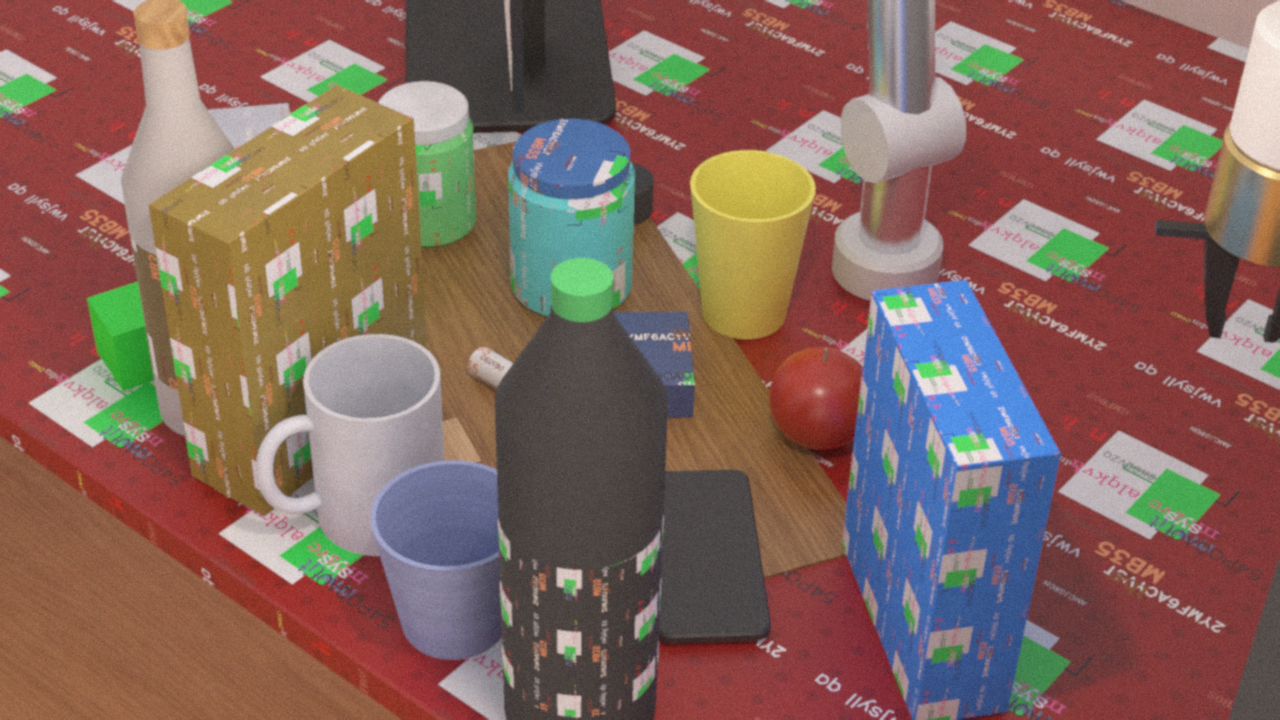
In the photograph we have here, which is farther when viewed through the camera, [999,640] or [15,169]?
[15,169]

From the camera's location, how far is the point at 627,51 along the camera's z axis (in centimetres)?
174.1

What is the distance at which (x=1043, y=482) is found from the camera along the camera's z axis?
106.6 cm

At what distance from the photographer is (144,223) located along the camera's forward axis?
1247 millimetres

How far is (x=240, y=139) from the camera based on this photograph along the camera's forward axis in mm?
1494

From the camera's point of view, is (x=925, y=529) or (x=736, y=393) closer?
(x=925, y=529)

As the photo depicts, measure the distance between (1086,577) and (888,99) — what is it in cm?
35.2

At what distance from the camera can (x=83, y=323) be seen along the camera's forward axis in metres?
1.443

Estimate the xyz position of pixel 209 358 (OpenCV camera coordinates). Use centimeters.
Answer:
(-25.9, -0.1, 123.3)

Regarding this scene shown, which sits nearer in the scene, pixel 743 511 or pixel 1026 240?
pixel 743 511

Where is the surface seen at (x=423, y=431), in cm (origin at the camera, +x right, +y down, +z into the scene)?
(-13.0, 4.3, 122.8)

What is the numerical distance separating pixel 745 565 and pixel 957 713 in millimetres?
164

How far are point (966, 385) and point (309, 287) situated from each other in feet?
1.330

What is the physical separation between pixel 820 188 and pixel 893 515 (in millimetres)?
478

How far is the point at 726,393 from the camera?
54.98 inches

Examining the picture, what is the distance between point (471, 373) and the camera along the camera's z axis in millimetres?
1397

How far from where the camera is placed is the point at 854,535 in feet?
4.115
